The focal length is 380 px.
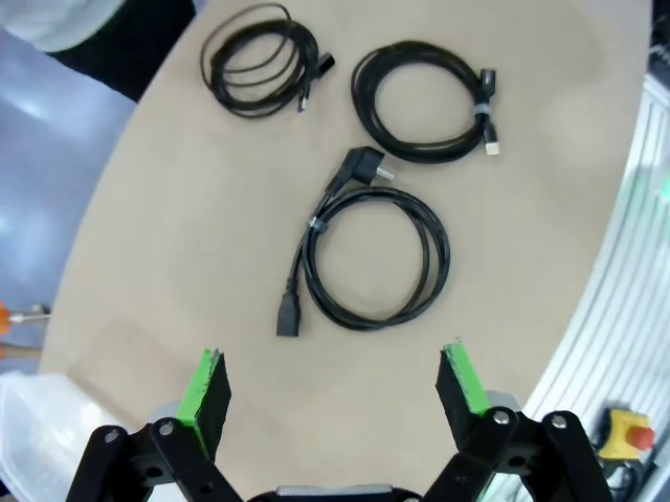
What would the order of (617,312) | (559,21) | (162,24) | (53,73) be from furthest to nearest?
1. (53,73)
2. (162,24)
3. (617,312)
4. (559,21)

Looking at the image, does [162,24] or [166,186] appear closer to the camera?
[166,186]

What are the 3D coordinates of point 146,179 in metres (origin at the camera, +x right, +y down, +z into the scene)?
(-0.234, -0.098, 0.428)

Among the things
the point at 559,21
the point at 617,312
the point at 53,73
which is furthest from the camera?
the point at 53,73

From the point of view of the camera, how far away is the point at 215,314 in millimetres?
411

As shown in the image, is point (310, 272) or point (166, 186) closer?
point (310, 272)

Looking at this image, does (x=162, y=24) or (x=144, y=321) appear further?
(x=162, y=24)

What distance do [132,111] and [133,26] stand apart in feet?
3.56

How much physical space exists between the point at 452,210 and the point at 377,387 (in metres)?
0.20

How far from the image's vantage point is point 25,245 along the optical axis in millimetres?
1483

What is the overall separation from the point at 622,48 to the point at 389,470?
2.096 feet

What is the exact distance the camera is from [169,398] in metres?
0.42

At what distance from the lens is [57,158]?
4.842 feet

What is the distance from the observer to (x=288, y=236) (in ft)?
1.33

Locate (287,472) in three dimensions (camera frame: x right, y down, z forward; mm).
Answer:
(-55, 253, 396)

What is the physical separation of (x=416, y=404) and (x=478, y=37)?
17.25 inches

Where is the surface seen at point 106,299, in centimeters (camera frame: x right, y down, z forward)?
(-29.5, 5.4, 43.1)

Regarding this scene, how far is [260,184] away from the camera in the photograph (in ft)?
1.34

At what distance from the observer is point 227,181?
0.41m

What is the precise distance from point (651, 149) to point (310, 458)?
2.424 feet

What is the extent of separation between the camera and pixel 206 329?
0.41 meters

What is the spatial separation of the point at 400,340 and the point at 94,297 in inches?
15.39

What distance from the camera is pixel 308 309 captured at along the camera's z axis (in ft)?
1.31
